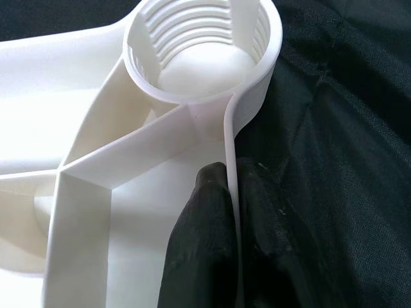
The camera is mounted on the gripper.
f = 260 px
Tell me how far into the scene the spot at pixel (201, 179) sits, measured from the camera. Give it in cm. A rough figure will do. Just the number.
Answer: 8
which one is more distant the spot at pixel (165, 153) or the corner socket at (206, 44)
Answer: corner socket at (206, 44)
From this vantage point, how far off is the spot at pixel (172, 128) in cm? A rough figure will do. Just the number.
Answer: 10
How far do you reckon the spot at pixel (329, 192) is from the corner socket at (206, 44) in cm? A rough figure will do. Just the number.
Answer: 10
